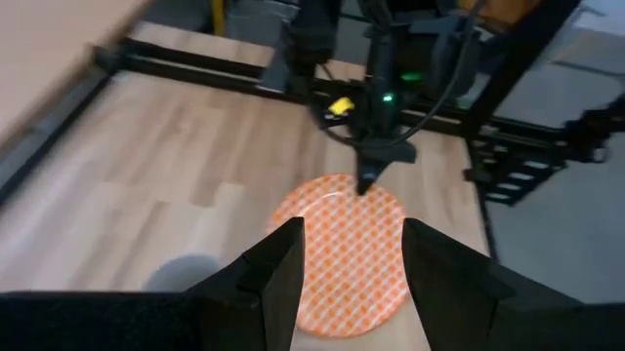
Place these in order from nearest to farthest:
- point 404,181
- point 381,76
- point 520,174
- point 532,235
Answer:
point 381,76
point 404,181
point 520,174
point 532,235

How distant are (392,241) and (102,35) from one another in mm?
784

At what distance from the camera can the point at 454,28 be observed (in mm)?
308

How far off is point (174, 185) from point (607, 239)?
1811 millimetres

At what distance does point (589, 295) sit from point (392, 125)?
4.671ft

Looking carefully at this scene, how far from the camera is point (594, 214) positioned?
4.869ft

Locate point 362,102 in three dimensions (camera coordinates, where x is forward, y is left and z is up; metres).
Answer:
(0.391, -0.059, 0.094)

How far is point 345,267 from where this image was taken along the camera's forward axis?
42.9 centimetres

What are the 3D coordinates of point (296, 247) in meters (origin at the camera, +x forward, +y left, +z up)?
(0.088, 0.005, -0.019)

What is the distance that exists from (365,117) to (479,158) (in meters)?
0.415

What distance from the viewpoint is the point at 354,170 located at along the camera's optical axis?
58.7 cm

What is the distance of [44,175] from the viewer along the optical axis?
490mm

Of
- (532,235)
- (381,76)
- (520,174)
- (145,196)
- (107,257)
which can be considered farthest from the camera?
(532,235)

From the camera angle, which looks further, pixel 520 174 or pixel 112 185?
pixel 520 174

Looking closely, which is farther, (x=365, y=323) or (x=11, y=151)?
(x=11, y=151)

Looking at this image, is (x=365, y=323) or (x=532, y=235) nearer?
(x=365, y=323)

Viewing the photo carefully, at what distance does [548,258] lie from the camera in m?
1.323

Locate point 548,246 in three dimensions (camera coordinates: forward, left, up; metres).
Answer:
(1.357, -1.014, -0.294)

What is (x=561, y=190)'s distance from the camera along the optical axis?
1552 millimetres

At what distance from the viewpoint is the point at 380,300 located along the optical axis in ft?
1.369

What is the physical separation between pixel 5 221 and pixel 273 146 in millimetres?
408

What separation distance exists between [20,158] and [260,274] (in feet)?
2.062

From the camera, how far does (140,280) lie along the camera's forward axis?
0.419 m
